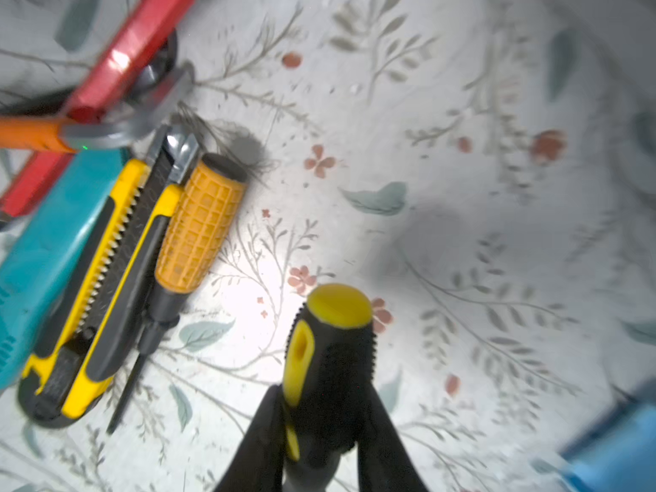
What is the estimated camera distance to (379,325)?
0.436 ft

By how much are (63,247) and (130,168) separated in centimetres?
5.1

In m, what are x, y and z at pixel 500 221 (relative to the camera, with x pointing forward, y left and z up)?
(0.118, -0.070, 0.010)

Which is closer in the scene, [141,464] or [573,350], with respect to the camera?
[573,350]

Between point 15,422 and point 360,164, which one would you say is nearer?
point 360,164

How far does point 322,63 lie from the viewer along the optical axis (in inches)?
4.40

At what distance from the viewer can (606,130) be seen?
0.107m

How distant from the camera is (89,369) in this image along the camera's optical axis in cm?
13.5

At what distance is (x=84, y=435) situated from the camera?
167 millimetres

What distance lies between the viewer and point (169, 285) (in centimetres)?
11.9

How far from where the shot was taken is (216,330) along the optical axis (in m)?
0.143

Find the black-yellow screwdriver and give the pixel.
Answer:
(333, 347)

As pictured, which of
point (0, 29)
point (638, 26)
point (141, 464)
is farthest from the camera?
point (141, 464)

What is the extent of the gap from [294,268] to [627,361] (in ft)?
0.481

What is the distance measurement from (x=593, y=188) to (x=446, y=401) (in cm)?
10.4

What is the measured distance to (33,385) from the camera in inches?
5.52

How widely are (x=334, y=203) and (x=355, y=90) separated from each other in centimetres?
4.3

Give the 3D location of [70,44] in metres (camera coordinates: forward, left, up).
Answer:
(0.120, 0.113, 0.083)
